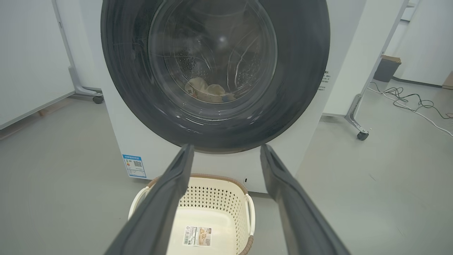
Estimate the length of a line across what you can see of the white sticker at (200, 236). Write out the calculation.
Actual span ≈ 8.0 cm
Edge pixels: (184, 235), (211, 237)
Apparent span = √((211 - 184)² + (237 - 235)²) = 27 px
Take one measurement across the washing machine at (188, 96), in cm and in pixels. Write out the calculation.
Actual span ≈ 58.3 cm
Edge pixels: (104, 96), (328, 96)
Apparent span = 328 - 104 = 224 px
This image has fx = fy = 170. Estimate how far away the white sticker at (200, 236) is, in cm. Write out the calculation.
Depth = focal length · actual span / apparent span = 170 · 8.0 / 27 = 50.4 cm
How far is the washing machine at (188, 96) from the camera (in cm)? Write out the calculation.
Depth = focal length · actual span / apparent span = 170 · 58.3 / 224 = 44.2 cm
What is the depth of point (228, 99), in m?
0.500
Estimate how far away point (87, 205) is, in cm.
57.4
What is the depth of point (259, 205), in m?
0.624
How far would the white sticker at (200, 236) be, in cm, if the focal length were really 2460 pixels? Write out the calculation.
Depth = focal length · actual span / apparent span = 2460 · 8.0 / 27 = 728.9 cm
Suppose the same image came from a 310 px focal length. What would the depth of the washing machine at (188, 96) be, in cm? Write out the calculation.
Depth = focal length · actual span / apparent span = 310 · 58.3 / 224 = 80.7 cm
